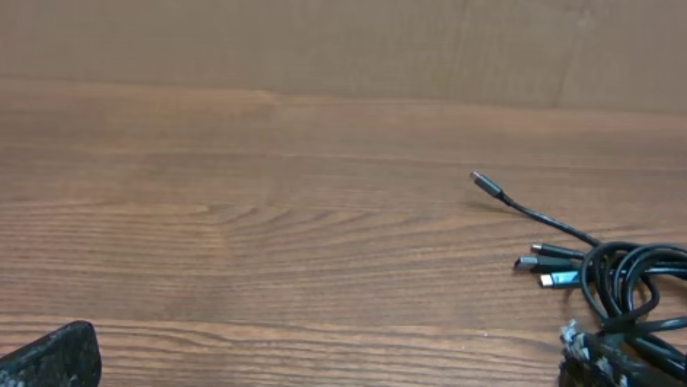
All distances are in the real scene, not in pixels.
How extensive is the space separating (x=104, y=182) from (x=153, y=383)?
8.48 inches

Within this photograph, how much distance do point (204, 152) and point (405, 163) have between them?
0.20 metres

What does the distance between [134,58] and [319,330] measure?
1.457ft

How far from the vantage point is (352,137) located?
50.0 cm

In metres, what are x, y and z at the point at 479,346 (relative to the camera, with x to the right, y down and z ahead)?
(0.082, 0.093, 0.288)

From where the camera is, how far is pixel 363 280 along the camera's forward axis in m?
0.33

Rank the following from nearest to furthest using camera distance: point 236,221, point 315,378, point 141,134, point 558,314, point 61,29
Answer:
point 315,378, point 558,314, point 236,221, point 141,134, point 61,29

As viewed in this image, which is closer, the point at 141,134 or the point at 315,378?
the point at 315,378

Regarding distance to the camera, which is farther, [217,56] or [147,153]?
[217,56]

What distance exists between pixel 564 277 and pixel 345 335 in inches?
6.58

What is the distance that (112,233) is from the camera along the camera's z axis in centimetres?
35.1

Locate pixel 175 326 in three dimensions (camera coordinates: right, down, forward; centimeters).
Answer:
(-10.2, 8.1, 28.6)

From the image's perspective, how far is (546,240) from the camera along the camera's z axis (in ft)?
1.24

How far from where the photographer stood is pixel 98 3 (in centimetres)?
53.2

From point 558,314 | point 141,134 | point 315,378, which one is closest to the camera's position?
point 315,378

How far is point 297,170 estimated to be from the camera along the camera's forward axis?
1.446 feet

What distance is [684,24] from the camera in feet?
1.87

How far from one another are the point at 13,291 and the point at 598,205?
0.46 meters

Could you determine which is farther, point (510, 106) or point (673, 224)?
point (510, 106)

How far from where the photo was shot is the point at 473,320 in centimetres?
30.5

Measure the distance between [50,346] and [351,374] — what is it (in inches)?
8.27

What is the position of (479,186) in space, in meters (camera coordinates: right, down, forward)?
(0.122, -0.006, 0.427)

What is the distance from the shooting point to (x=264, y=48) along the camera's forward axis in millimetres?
567
